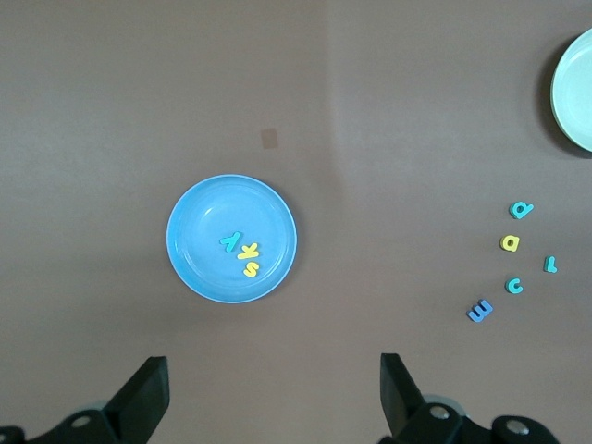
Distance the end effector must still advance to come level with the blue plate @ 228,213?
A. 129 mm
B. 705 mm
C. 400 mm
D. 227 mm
C
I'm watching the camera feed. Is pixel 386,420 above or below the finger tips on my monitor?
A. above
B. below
B
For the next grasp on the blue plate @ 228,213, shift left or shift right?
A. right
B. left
B
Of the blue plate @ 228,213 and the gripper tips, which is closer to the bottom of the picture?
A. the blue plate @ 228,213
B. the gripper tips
B
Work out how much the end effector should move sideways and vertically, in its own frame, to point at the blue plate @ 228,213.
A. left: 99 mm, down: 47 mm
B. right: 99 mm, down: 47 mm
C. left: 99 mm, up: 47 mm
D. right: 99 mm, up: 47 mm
C
